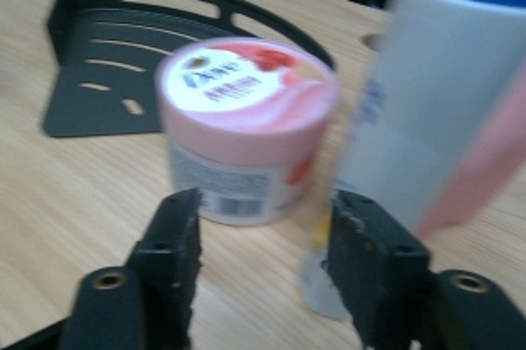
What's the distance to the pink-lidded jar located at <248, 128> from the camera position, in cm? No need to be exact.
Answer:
17 cm
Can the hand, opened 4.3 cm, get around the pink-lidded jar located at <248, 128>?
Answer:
no
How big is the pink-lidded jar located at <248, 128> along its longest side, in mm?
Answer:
115 mm
